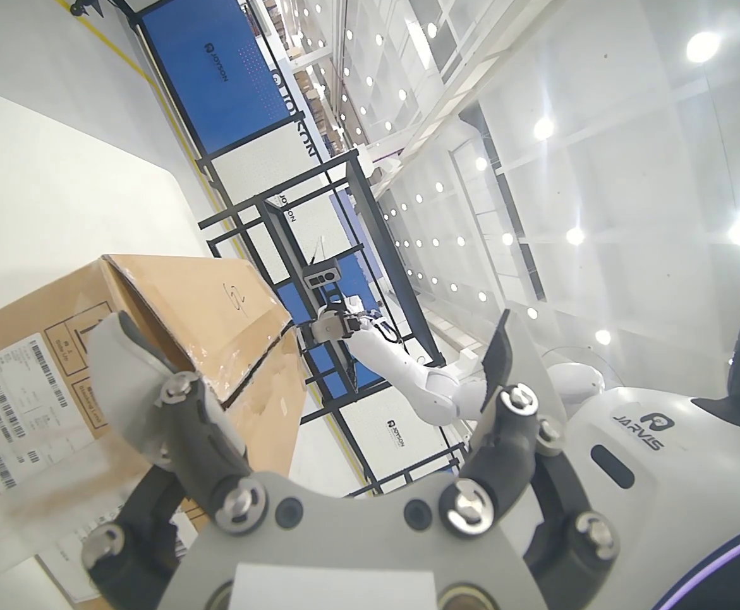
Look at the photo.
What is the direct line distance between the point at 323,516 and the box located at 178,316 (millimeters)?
Approximately 192 millimeters.
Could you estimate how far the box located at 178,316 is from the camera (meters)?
Approximately 0.200 meters.
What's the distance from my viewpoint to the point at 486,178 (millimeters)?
Somewhere near 4895 millimeters.
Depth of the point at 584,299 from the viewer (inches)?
174.1 inches or so.
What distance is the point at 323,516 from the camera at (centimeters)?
Approximately 5.5 centimeters.
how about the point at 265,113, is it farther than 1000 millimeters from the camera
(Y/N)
Y
